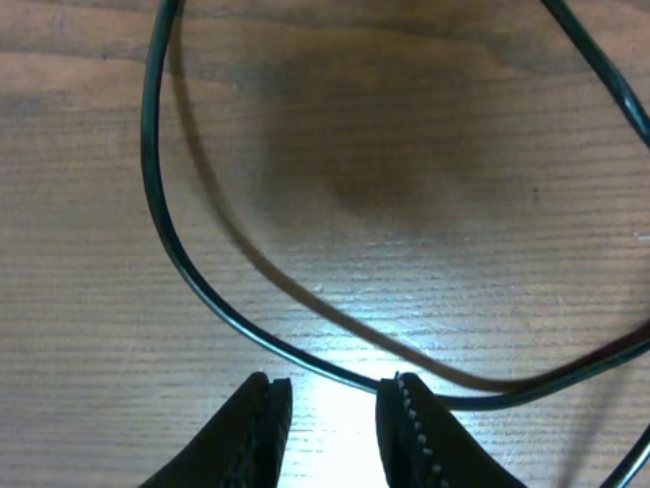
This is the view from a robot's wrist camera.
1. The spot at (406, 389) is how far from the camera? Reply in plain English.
The z-distance from the camera to the spot at (406, 389) is 0.084 m.
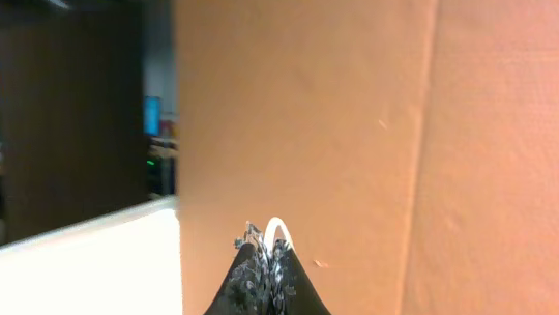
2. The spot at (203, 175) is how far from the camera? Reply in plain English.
The z-distance from the camera to the spot at (203, 175) is 0.563 m.
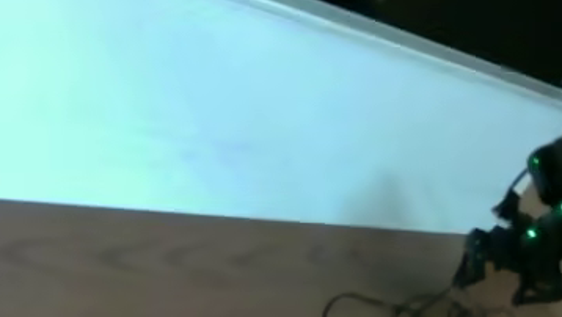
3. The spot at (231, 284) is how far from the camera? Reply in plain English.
The z-distance from the camera to the spot at (231, 284) is 0.752 m.
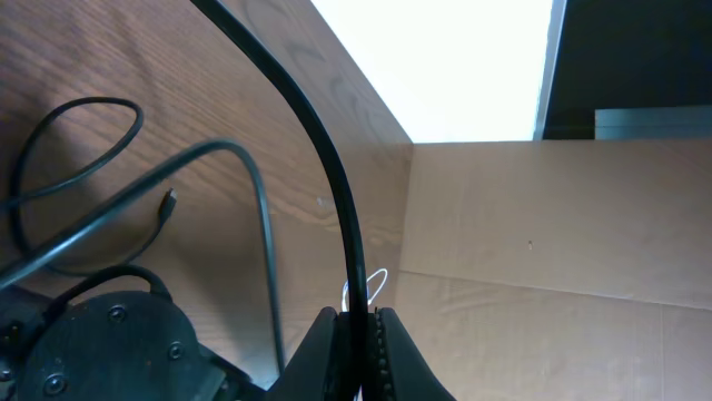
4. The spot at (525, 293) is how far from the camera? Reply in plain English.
The z-distance from the camera to the spot at (525, 293) is 0.954 m.
